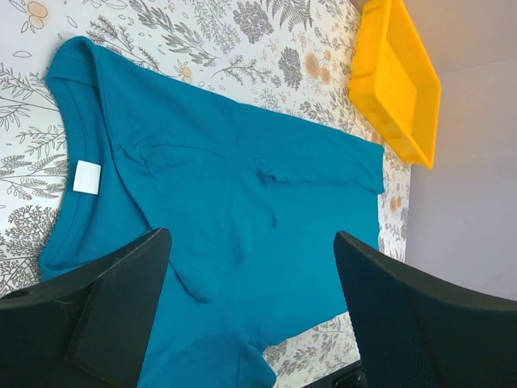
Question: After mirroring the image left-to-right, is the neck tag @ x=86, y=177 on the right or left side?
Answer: right

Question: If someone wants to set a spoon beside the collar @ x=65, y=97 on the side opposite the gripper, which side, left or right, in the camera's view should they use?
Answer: left

